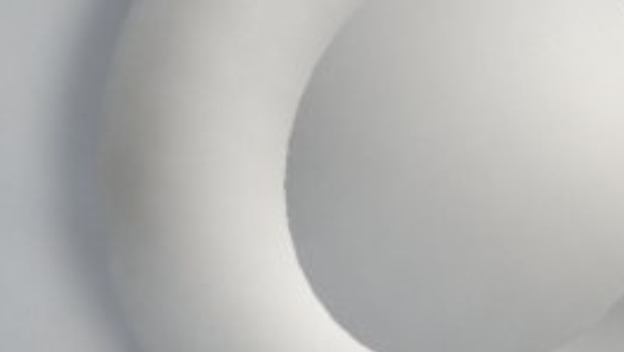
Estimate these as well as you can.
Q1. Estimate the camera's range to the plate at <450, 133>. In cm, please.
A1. 19.3

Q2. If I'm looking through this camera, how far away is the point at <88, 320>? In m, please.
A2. 0.194

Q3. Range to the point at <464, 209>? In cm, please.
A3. 20.0

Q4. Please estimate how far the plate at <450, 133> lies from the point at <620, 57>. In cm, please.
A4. 6.0

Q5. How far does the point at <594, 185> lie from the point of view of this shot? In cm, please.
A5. 20.7

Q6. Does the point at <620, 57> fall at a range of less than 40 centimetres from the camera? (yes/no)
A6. yes

